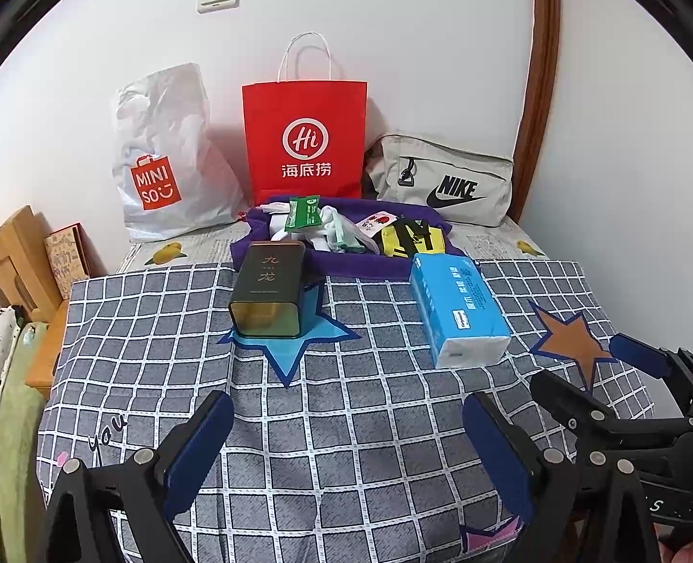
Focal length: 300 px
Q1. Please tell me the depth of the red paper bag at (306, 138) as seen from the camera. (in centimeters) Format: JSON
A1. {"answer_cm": 50.8}

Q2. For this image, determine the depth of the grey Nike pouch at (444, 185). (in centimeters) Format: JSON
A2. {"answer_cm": 57.0}

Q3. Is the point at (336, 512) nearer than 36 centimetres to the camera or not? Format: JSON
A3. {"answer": true}

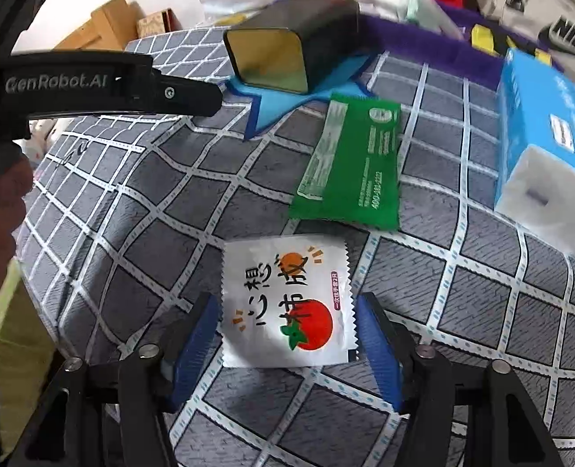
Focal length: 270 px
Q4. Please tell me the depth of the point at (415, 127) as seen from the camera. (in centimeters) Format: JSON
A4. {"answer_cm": 16.8}

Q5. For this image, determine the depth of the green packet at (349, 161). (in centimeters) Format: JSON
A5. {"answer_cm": 15.5}

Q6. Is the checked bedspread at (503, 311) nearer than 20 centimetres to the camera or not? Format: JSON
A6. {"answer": true}

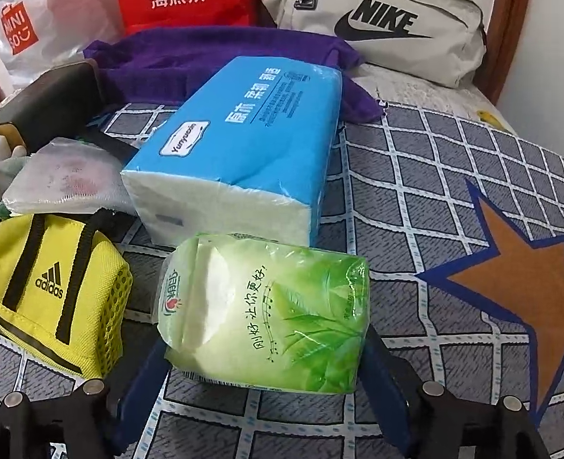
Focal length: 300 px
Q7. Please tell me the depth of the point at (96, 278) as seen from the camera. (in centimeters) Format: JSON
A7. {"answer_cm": 11.1}

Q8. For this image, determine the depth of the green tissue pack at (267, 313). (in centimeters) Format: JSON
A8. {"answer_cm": 9.5}

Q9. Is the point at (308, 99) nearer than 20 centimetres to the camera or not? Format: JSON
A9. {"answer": true}

